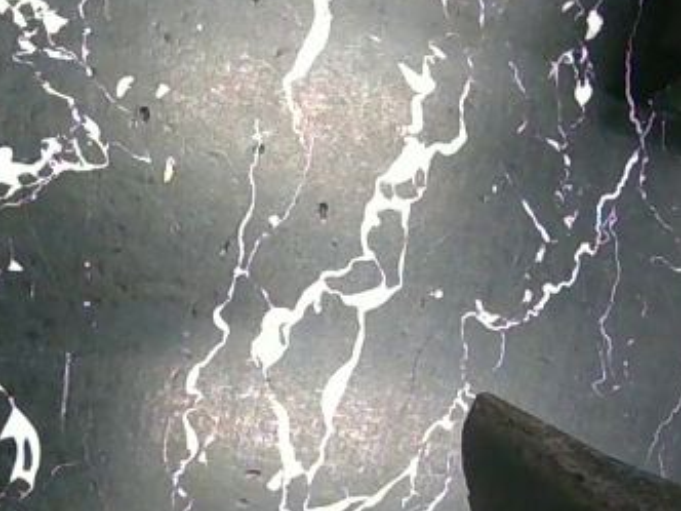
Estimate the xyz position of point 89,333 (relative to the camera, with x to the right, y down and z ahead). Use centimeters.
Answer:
(-8.0, 2.5, 24.7)

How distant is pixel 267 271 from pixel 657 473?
0.534ft

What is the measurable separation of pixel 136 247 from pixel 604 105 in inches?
6.39

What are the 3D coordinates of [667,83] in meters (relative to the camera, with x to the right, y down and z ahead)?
(0.104, -0.055, 0.278)

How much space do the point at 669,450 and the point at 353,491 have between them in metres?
0.118

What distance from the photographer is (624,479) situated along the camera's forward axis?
0.338 feet

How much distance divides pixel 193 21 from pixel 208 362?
10.7 centimetres

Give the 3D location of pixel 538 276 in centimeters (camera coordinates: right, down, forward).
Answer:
(6.6, 0.7, 28.5)

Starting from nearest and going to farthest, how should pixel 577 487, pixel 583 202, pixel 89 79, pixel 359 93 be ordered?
pixel 577 487, pixel 89 79, pixel 359 93, pixel 583 202

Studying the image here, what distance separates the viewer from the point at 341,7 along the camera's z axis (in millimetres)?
259

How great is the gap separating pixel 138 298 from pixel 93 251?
2.1cm

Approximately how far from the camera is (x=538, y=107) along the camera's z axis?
0.279 m

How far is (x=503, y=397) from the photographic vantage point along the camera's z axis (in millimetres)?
286

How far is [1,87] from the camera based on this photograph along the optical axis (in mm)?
234

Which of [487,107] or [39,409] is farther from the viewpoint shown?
[487,107]

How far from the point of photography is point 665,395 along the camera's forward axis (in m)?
0.302

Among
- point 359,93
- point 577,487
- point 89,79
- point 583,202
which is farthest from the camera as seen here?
point 583,202

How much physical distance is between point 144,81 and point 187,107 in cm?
1.5

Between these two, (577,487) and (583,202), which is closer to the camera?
(577,487)

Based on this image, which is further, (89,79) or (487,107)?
(487,107)

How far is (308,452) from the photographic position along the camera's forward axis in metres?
0.270

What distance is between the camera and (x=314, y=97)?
259 mm

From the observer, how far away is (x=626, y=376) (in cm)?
29.7
